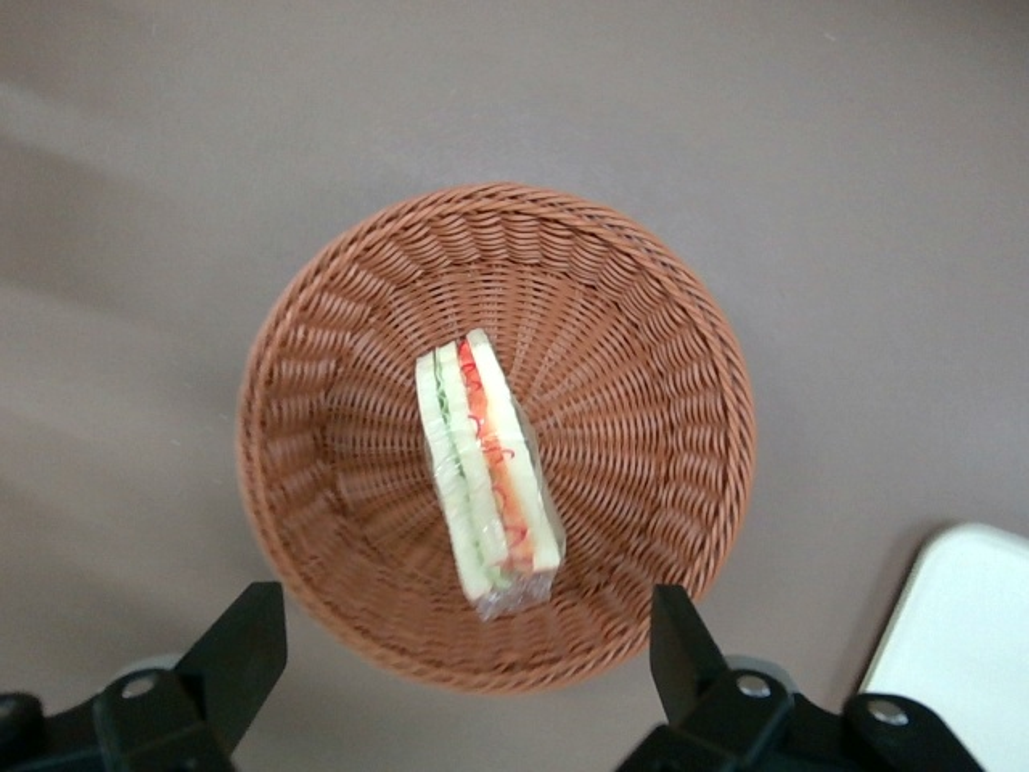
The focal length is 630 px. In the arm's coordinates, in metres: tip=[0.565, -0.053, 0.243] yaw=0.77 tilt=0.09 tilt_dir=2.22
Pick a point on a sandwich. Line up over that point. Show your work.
Sandwich: at (484, 475)
Going straight down, the gripper lands at: (489, 480)
Offset right in the picture ~ -0.001 m
Offset up in the picture ~ 0.001 m
Picture right, in the arm's axes = (cos(yaw), sin(yaw)) = (cos(0.77), sin(0.77)) = (0.718, 0.696)
Picture up, in the arm's axes = (-sin(yaw), cos(yaw)) = (-0.696, 0.718)
Move = offset right * picture right + offset up * picture up = -0.001 * (0.718, 0.696) + 0.001 * (-0.696, 0.718) = (-0.001, 0.000) m
New position = tip + move = (0.565, -0.053) + (-0.001, 0.000) = (0.564, -0.053) m
Distance to move = sqrt((-0.001)**2 + 0.000**2) = 0.001 m
Lined up to begin with (within 0.02 m)? 0.001 < 0.02, so yes
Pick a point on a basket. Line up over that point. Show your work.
Basket: at (643, 404)
Going straight down, the gripper lands at: (489, 480)
Offset right in the picture ~ 0.095 m
Offset up in the picture ~ 0.028 m
Picture right, in the arm's axes = (cos(yaw), sin(yaw)) = (cos(0.77), sin(0.77)) = (0.718, 0.696)
Picture up, in the arm's axes = (-sin(yaw), cos(yaw)) = (-0.696, 0.718)
Move = offset right * picture right + offset up * picture up = 0.095 * (0.718, 0.696) + 0.028 * (-0.696, 0.718) = (0.049, 0.086) m
New position = tip + move = (0.565, -0.053) + (0.049, 0.086) = (0.614, 0.033) m
Distance to move = sqrt(0.049**2 + 0.086**2) = 0.099 m
Lined up to begin with (within 0.02 m)? 0.099 >= 0.02, so no
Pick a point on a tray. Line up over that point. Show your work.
Tray: at (965, 644)
Going straight down, the gripper lands at: (489, 480)
Offset right in the picture ~ 0.320 m
Offset up in the picture ~ -0.141 m
Picture right, in the arm's axes = (cos(yaw), sin(yaw)) = (cos(0.77), sin(0.77)) = (0.718, 0.696)
Picture up, in the arm's axes = (-sin(yaw), cos(yaw)) = (-0.696, 0.718)
Move = offset right * picture right + offset up * picture up = 0.320 * (0.718, 0.696) + (-0.141) * (-0.696, 0.718) = (0.328, 0.121) m
New position = tip + move = (0.565, -0.053) + (0.328, 0.121) = (0.893, 0.068) m
Distance to move = sqrt(0.328**2 + 0.121**2) = 0.350 m
Lined up to begin with (within 0.02 m)? 0.350 >= 0.02, so no
